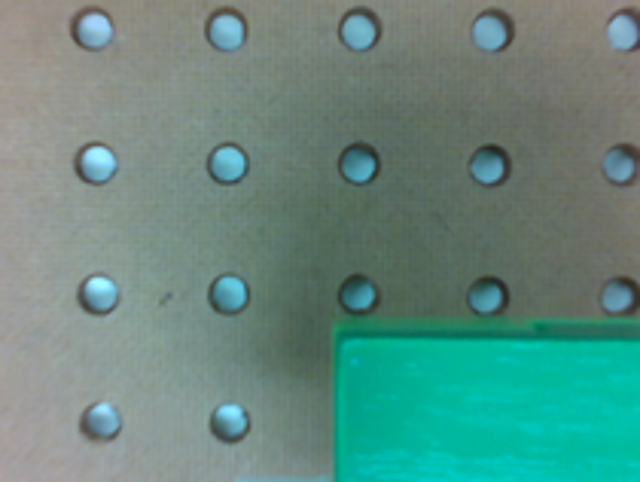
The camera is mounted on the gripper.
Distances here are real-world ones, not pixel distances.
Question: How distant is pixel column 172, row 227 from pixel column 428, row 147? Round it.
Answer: Around 5 centimetres

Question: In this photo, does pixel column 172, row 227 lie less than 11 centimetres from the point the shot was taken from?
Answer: No

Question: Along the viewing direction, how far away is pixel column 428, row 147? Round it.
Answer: Around 18 centimetres

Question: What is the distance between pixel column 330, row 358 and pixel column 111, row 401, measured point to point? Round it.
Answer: Around 4 centimetres

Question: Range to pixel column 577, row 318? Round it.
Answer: Around 18 centimetres

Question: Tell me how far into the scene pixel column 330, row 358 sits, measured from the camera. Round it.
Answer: Around 18 centimetres

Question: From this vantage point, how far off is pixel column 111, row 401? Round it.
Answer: Around 18 centimetres

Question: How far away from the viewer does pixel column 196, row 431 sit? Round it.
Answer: Around 18 centimetres

